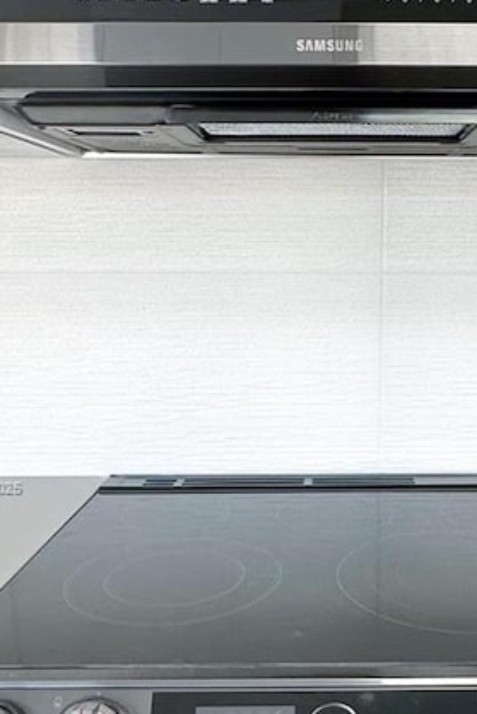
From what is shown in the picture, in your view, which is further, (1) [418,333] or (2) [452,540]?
(1) [418,333]

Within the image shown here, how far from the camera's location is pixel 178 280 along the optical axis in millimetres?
1355

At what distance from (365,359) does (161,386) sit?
311mm

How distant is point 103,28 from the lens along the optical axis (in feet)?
3.00

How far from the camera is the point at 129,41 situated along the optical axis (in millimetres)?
914

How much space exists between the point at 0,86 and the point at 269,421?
62cm

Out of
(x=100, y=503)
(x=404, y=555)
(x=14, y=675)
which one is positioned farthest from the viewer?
(x=100, y=503)

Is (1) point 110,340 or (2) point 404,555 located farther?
(1) point 110,340

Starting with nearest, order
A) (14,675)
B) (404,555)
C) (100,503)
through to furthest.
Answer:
(14,675) < (404,555) < (100,503)

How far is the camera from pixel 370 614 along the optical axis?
91 centimetres

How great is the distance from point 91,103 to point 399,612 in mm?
613

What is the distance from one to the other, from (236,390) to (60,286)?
295 millimetres

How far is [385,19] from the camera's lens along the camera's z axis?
0.89 m

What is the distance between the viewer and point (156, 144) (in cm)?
120

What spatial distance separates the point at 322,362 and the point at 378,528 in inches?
11.5

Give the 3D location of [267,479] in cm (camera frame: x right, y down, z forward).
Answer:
(5, 19, 136)

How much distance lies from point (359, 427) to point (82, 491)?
1.41ft

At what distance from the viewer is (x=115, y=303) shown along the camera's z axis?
1.37 metres

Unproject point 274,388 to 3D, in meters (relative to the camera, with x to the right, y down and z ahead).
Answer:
(0.06, 0.05, 1.36)

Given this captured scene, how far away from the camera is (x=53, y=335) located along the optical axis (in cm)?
138

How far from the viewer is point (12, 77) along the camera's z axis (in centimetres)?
94

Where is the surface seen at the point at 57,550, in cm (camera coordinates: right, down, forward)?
(-23, 25, 114)

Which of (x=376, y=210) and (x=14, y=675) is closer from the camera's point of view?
(x=14, y=675)
